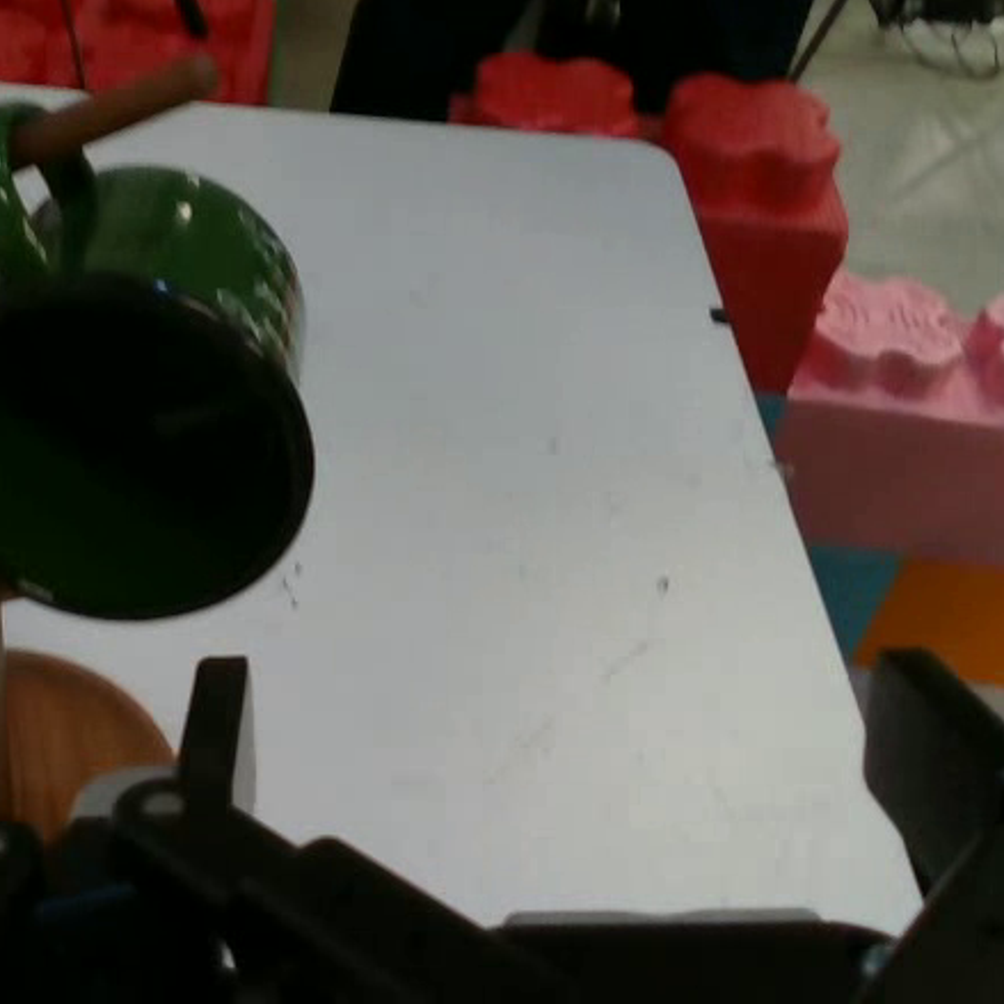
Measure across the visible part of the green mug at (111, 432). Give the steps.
True size: about 10.5 cm
Endpoints: (77, 610), (164, 168)
Size in pixels = sqrt((164 - 77)^2 + (610 - 168)^2) = 450 px
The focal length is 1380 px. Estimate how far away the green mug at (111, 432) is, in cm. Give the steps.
Depth = focal length * true size / size in pixels = 1380 * 10.5 / 450 = 32.2 cm
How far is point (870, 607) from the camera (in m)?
1.290
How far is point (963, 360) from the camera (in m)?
1.164
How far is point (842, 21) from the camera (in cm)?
257.5
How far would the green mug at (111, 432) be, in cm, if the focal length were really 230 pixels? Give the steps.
Depth = focal length * true size / size in pixels = 230 * 10.5 / 450 = 5.4 cm
